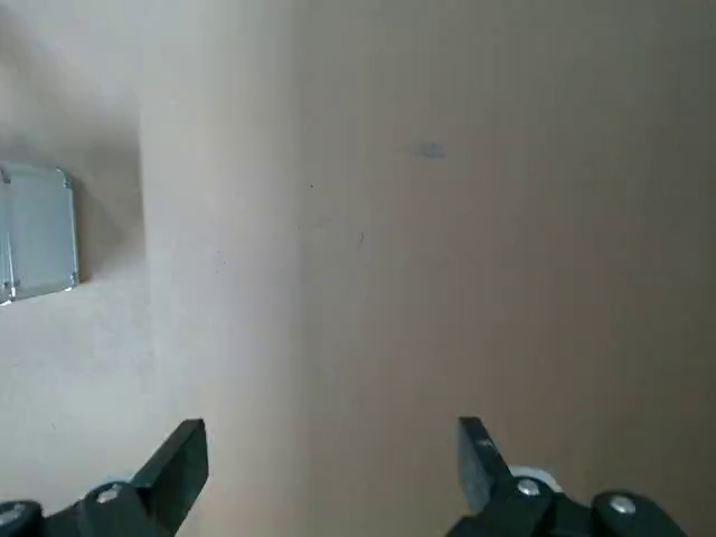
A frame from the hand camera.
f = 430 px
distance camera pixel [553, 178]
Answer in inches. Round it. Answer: 22 inches
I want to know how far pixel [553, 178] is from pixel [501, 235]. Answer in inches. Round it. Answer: 4 inches
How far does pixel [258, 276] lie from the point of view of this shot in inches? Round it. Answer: 23 inches
